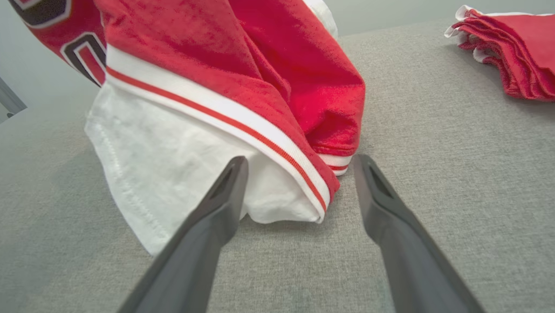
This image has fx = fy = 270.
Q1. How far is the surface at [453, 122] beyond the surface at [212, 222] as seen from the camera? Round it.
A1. 13 centimeters

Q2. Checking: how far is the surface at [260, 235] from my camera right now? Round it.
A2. 19 centimeters

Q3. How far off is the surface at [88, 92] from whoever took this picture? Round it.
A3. 50 centimeters

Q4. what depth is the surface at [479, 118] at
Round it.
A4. 21 centimeters

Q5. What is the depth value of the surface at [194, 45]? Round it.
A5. 14 centimeters

